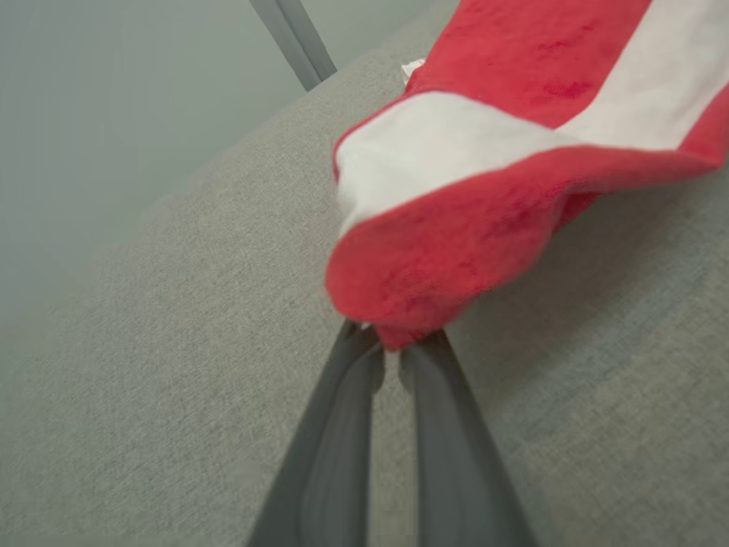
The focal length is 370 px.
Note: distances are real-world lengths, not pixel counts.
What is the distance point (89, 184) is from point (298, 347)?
633mm

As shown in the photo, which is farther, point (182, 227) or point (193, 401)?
point (182, 227)

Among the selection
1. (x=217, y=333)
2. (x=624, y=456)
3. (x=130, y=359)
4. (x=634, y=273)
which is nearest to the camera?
(x=624, y=456)

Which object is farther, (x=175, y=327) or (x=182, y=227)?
(x=182, y=227)

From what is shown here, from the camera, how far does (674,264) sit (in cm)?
11.6

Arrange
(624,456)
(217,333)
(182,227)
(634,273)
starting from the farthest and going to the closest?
(182,227) > (217,333) > (634,273) > (624,456)

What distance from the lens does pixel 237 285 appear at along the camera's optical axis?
20.4cm

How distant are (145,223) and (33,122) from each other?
39.3 cm

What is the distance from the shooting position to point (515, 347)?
0.408ft

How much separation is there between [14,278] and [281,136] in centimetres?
63.7

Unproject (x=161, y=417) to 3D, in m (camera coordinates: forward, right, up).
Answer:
(0.174, -0.094, -0.066)

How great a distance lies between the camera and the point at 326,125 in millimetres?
270

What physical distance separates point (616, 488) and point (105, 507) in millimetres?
195

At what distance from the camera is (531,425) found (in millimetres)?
111

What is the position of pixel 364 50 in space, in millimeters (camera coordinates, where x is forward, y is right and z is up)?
(664, 1, 411)

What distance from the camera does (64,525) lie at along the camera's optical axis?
165 mm

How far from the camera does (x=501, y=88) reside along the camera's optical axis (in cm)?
13.5

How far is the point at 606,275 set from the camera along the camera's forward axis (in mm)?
123

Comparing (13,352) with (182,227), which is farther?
(13,352)

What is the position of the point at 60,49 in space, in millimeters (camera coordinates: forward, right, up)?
(493, -417, 307)

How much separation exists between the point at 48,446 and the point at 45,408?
0.03m

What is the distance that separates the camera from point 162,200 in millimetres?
345

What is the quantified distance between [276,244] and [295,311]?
5.2 centimetres
